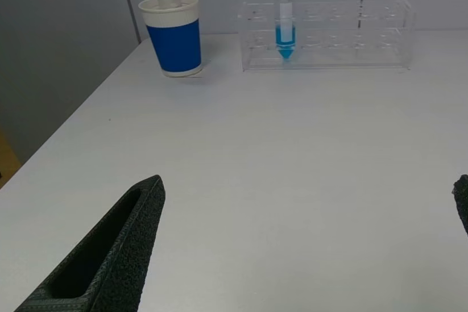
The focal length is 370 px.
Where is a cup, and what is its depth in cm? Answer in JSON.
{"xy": [173, 29], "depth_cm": 48.1}
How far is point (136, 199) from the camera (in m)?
0.11
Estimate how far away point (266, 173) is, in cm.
34.9
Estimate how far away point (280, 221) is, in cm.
30.0
